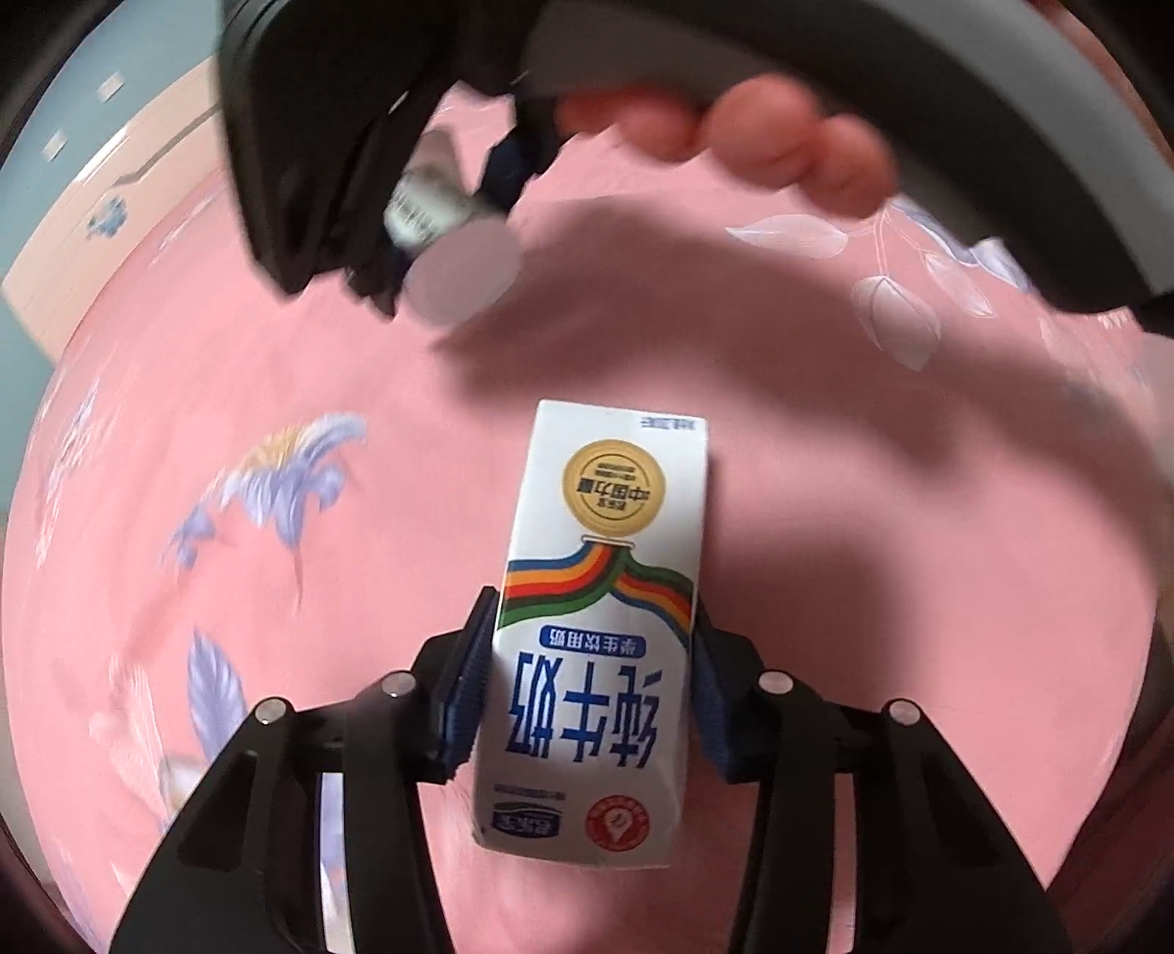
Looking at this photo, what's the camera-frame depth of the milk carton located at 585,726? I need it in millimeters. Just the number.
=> 91
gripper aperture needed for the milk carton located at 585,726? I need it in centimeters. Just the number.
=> 4.6
